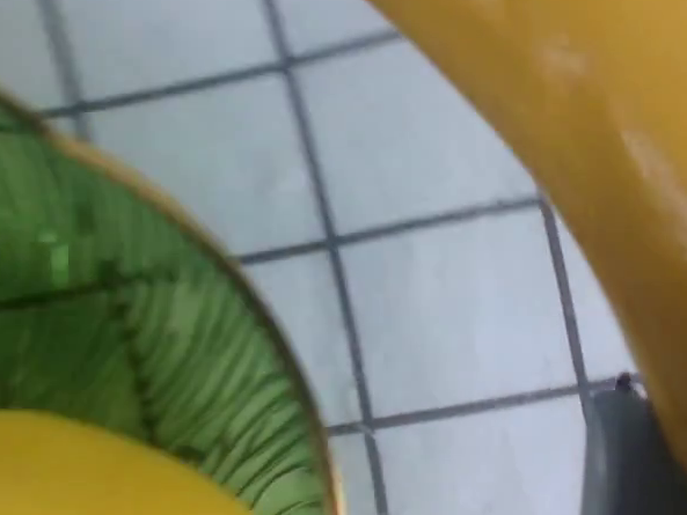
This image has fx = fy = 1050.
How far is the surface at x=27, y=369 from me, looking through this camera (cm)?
24.5

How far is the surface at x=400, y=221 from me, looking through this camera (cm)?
23.7

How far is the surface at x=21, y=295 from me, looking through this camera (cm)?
24.4

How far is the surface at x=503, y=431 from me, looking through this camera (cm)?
23.3

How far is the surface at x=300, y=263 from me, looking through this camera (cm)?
23.8

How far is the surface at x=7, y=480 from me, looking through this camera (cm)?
18.9

